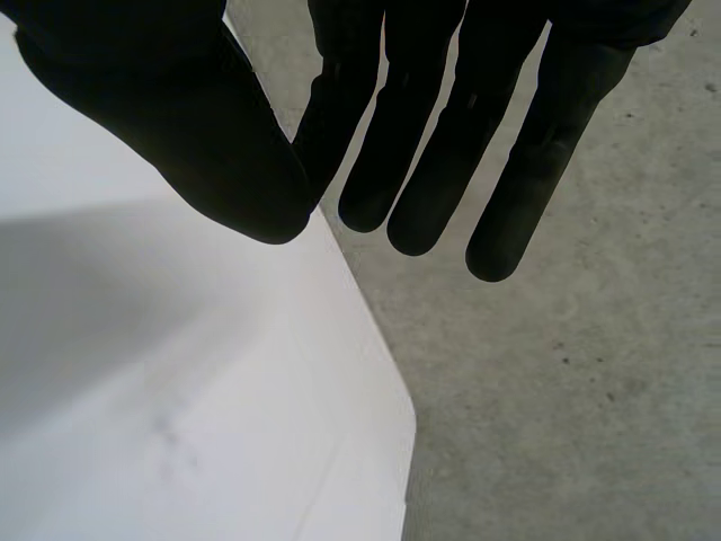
Question: Could you tell me how far apart pixel (572, 358) and pixel (80, 165) really are?
Answer: Roughly 22.0 in.

Question: Find the depth of pixel (80, 165).
Answer: Its depth is about 9.4 in.

Question: distance camera pixel (669, 406)
Answer: Looks like 21.6 in.

Question: What is the depth value of pixel (399, 491)?
Answer: Somewhere near 17.9 in.

Question: what depth is pixel (703, 273) at
Answer: I'd say 19.8 in.

